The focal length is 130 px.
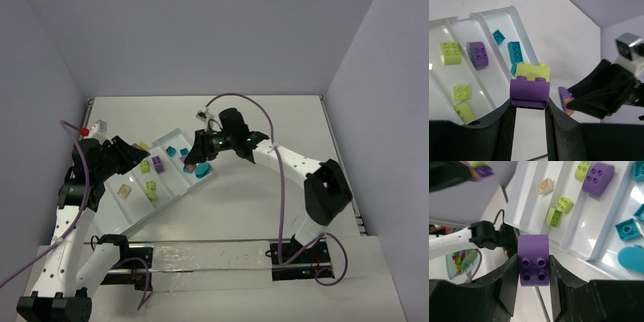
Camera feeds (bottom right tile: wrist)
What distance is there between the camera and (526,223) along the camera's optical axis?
1.504 feet

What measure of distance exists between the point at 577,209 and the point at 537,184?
7.47 inches

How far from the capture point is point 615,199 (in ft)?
0.811

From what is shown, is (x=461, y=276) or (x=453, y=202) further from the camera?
(x=461, y=276)

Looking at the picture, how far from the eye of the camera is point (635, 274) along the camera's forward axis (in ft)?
0.774

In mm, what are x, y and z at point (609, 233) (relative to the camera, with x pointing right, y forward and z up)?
(146, 273, 14)

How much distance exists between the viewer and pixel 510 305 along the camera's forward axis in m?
0.098

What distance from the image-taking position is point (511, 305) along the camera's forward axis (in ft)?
0.334

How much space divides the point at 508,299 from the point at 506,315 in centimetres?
1.1

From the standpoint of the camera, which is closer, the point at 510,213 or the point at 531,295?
the point at 531,295

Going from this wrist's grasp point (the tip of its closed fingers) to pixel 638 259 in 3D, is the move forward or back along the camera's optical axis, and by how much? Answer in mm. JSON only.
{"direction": "forward", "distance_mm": 59}

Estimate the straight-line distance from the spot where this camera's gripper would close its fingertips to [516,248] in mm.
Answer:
350

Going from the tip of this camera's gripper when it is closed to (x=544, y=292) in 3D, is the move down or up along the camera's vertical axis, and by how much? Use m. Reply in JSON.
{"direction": "down", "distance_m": 0.134}

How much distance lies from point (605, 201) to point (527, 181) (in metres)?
0.312

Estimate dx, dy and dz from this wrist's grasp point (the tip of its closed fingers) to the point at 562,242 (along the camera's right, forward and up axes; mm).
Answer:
(64, 175, 13)

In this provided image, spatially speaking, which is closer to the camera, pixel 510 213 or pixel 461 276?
pixel 510 213

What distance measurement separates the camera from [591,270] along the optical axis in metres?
0.294

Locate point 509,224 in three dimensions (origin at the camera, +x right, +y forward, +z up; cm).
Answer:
(-11.3, 50.2, 6.2)

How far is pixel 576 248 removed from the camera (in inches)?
12.76

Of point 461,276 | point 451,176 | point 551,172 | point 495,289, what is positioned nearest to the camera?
point 495,289

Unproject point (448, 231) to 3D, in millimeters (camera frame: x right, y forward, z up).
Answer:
(-874, 1257, 96)

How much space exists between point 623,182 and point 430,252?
54.7cm

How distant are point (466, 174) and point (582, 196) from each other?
0.795 ft

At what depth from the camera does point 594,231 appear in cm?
29.5

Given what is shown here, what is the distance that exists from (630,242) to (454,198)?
71.2 centimetres

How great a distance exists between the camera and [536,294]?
406mm

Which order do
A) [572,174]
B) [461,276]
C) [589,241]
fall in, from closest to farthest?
1. [589,241]
2. [572,174]
3. [461,276]
